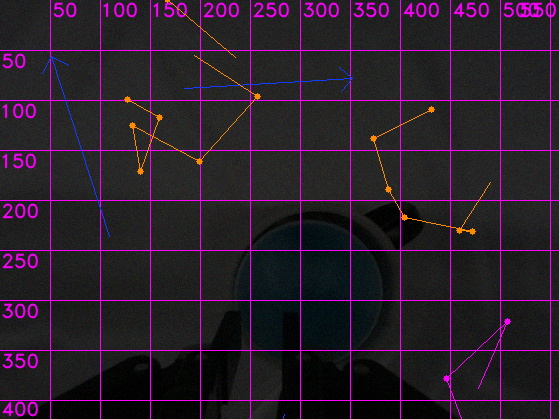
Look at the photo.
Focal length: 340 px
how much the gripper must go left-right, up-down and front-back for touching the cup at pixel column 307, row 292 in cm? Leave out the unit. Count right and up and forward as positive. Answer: [2.7, 0.3, 6.4]
